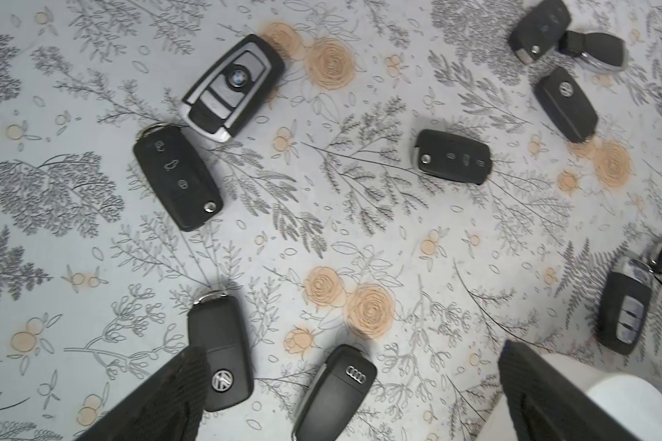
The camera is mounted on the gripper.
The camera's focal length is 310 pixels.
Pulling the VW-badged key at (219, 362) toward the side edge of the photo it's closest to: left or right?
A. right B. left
B.
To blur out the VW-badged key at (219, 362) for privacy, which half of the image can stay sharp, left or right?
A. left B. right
B.
